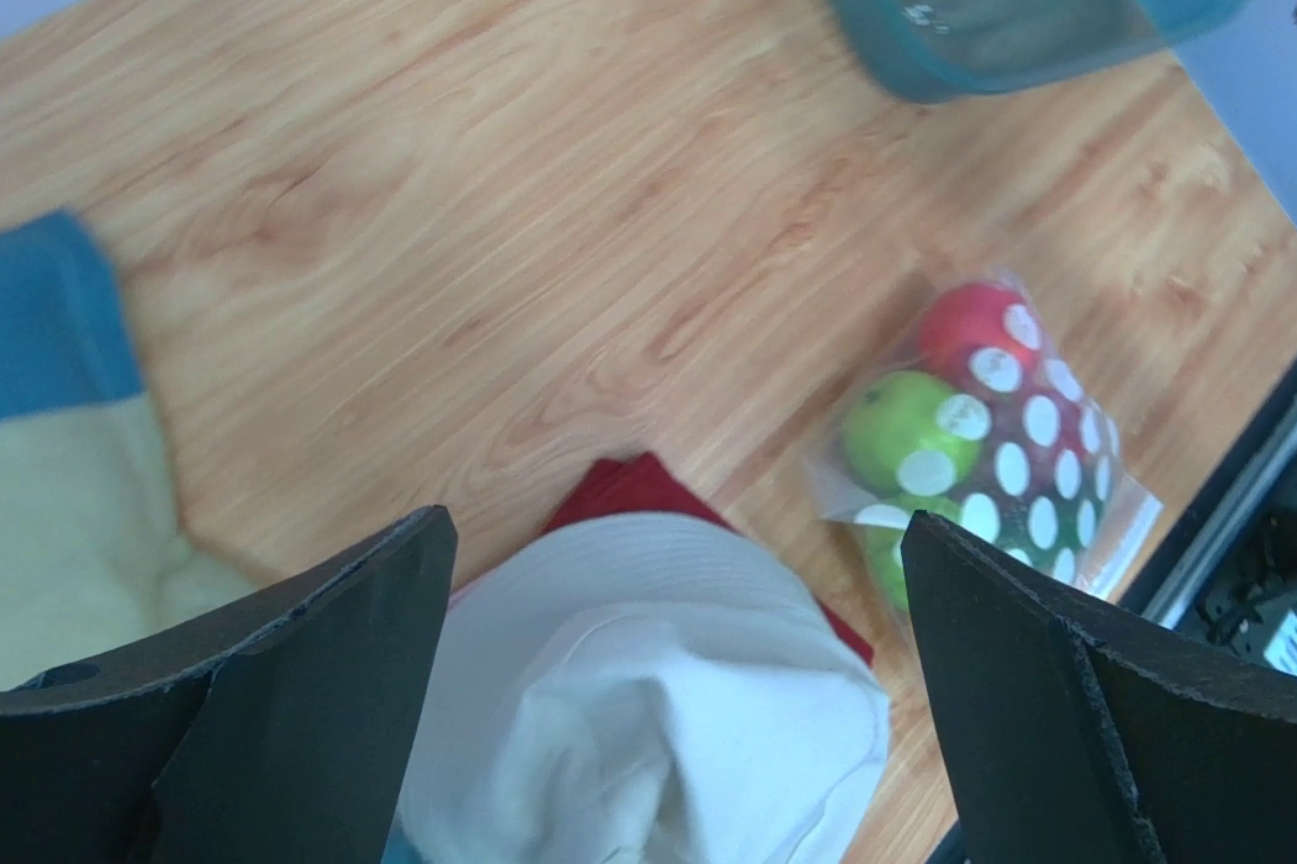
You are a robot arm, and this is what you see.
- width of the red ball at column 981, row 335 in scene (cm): 7.4
